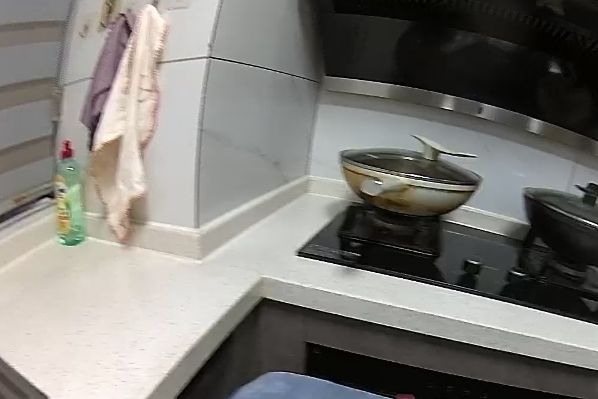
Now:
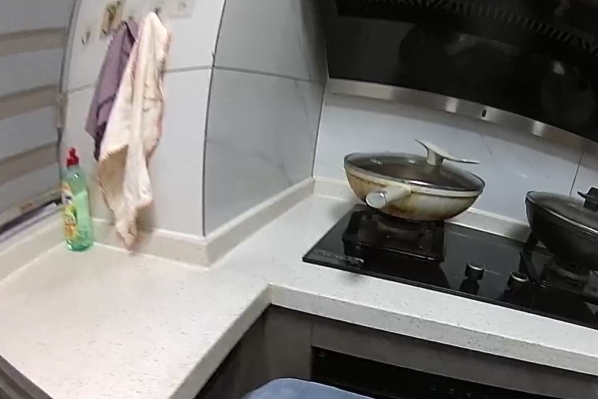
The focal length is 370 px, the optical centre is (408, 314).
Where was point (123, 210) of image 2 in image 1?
[116, 202]
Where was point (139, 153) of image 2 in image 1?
[133, 144]
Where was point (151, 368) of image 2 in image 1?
[138, 357]
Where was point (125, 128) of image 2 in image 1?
[120, 119]
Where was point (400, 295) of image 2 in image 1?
[397, 289]
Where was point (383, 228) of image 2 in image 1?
[379, 223]
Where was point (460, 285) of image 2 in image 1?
[458, 280]
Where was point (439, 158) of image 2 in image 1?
[436, 152]
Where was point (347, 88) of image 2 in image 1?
[344, 85]
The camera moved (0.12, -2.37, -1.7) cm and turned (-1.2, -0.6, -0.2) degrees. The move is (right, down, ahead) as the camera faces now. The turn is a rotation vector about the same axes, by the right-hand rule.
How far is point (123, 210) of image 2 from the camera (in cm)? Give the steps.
Same point in image 1: (116, 202)
Lens distortion: too large to triangulate
Depth by eye ≈ 52.7 cm
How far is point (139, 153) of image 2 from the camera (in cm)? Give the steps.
Same point in image 1: (133, 144)
Lens distortion: too large to triangulate
Depth by eye ≈ 46.1 cm
